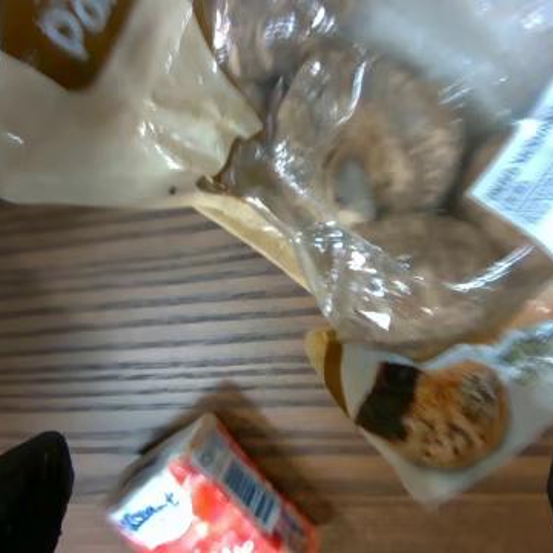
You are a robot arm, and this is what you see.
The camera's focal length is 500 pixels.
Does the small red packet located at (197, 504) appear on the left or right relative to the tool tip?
Left.
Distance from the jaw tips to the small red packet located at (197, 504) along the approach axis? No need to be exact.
6 centimeters.
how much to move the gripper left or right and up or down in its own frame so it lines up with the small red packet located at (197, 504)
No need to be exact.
Left by 4 centimeters / down by 8 centimeters.
